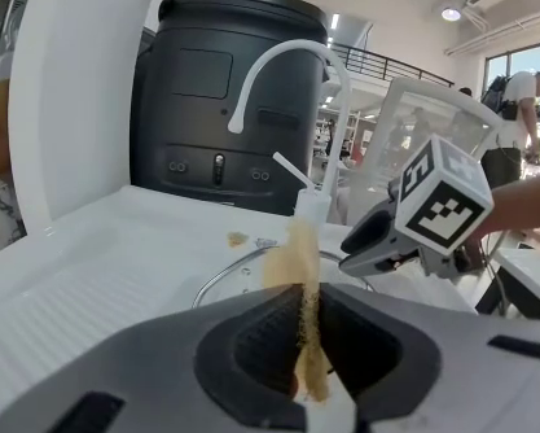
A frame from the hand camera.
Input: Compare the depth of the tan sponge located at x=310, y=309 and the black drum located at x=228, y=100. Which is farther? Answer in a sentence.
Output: Looking at the tan sponge located at x=310, y=309 and the black drum located at x=228, y=100, the one further back is the black drum.
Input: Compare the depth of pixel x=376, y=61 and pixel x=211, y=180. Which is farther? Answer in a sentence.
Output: Looking at pixel x=376, y=61 and pixel x=211, y=180, the one further back is pixel x=376, y=61.
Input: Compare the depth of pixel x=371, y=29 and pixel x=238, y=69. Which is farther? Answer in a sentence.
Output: Looking at pixel x=371, y=29 and pixel x=238, y=69, the one further back is pixel x=371, y=29.
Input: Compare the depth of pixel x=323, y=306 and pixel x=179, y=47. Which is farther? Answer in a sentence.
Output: Looking at pixel x=323, y=306 and pixel x=179, y=47, the one further back is pixel x=179, y=47.
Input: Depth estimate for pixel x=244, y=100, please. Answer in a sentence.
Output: Looking through the camera, pixel x=244, y=100 is about 33.3 centimetres away.
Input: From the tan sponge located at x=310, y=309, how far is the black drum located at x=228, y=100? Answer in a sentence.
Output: From the tan sponge located at x=310, y=309 to the black drum located at x=228, y=100 it is 52.0 centimetres.
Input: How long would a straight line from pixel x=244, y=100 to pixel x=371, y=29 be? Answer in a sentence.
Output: Measured in 3D, the distance from pixel x=244, y=100 to pixel x=371, y=29 is 638.1 centimetres.
